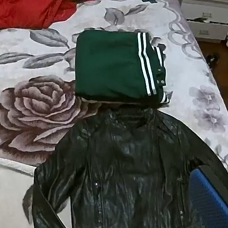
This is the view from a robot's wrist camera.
The distance between the lens and the black leather jacket at pixel (122, 179) is 733 mm.
The depth of the folded green garment at pixel (115, 64) is 913 mm.
Side to side, the width of the folded green garment at pixel (115, 64) is about 334 mm.
